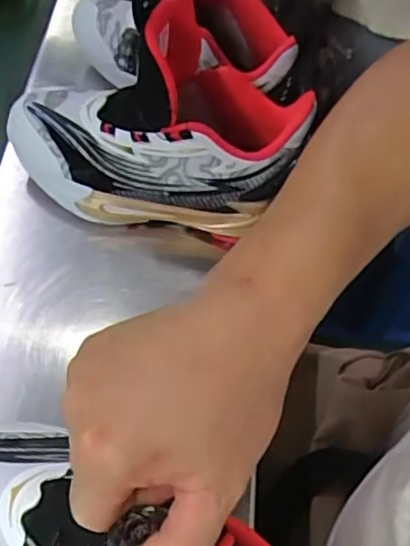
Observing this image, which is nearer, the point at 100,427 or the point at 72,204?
the point at 100,427

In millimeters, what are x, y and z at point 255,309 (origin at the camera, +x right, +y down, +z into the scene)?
(21, 15, 258)

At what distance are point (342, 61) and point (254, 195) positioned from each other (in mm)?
394

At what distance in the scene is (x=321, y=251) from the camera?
272 millimetres

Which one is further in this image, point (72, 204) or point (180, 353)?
point (72, 204)

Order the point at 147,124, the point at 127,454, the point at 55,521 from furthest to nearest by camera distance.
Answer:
the point at 147,124 → the point at 55,521 → the point at 127,454

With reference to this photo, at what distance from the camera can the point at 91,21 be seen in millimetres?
557

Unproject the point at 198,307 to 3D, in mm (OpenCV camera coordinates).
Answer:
(-3, 15, 263)

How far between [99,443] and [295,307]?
0.098m

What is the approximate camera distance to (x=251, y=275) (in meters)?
0.267

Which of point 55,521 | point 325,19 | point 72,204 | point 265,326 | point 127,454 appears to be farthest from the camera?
point 325,19

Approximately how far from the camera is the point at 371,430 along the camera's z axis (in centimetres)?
45.1

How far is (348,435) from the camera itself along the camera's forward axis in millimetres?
455

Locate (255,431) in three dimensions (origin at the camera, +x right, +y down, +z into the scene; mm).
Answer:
(21, 65, 249)

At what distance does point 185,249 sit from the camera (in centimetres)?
52.5

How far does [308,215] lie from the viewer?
274 millimetres

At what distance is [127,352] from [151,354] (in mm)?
11

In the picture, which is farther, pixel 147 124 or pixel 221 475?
pixel 147 124

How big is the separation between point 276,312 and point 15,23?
599mm

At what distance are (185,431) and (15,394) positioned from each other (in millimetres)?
231

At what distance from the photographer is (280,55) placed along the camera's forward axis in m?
0.462

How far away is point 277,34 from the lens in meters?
0.533

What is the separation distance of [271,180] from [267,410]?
0.781ft
